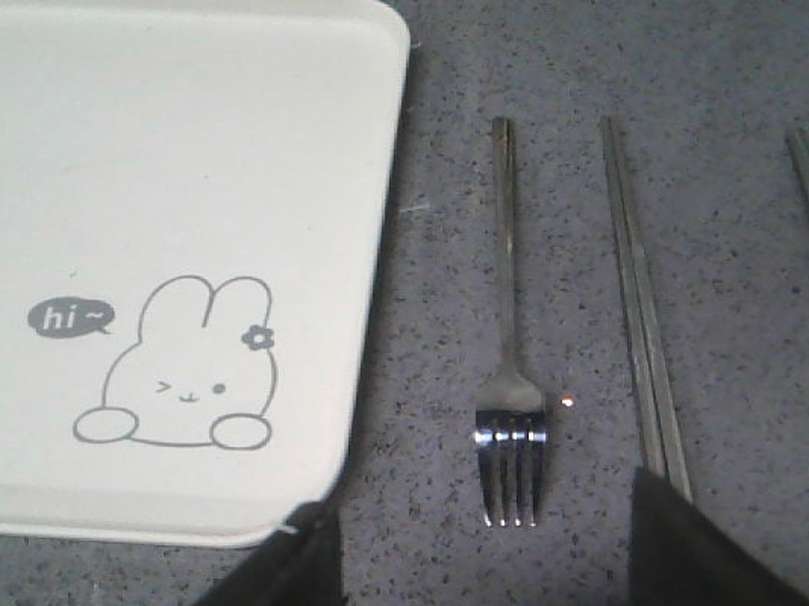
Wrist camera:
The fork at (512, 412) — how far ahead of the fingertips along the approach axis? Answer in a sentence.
The axial distance from the jaws to the fork at (512, 412) is 5.2 inches.
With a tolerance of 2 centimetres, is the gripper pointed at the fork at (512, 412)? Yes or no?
No
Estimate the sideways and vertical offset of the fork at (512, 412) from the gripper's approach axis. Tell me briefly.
Go 0.3 inches to the right and 1.6 inches down.
